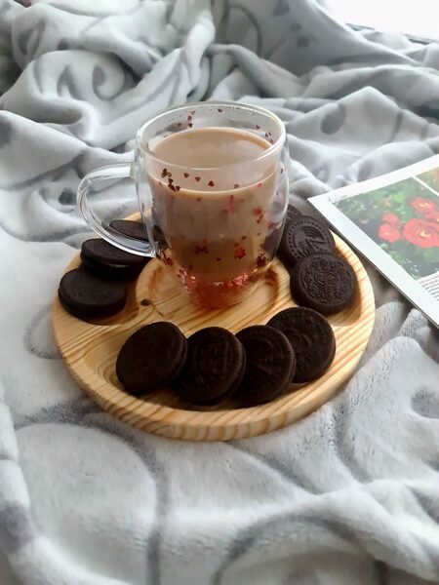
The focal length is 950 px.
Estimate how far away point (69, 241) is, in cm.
67.9
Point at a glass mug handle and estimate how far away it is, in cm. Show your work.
Position in the image: (96, 221)
Edges: (95, 171), (127, 251)
Size in pixels = sqrt((127 - 95)**2 + (251 - 171)**2) = 86 px
Physical size ~ 5.4 cm
Distance = focal length * physical size / size in pixels = 950 * 5.4 / 86 = 59.7 cm
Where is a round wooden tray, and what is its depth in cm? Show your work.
Position in the image: (176, 308)
Edges: (67, 364), (366, 343)
Size in pixels = sqrt((366 - 67)**2 + (364 - 343)**2) = 300 px
Physical size ~ 17.8 cm
Distance = focal length * physical size / size in pixels = 950 * 17.8 / 300 = 56.4 cm
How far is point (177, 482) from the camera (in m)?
0.521
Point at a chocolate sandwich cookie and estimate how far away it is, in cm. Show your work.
Position in the image: (211, 367)
Edges: (193, 403), (227, 331)
Size in pixels = sqrt((227 - 193)**2 + (403 - 331)**2) = 80 px
Physical size ~ 4.5 cm
Distance = focal length * physical size / size in pixels = 950 * 4.5 / 80 = 53.4 cm
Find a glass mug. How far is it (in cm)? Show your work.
Position in the image: (205, 195)
Edges: (199, 302), (211, 101)
Size in pixels = sqrt((211 - 199)**2 + (302 - 101)**2) = 201 px
Physical size ~ 12.0 cm
Distance = focal length * physical size / size in pixels = 950 * 12.0 / 201 = 56.7 cm
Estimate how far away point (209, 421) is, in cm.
52.6
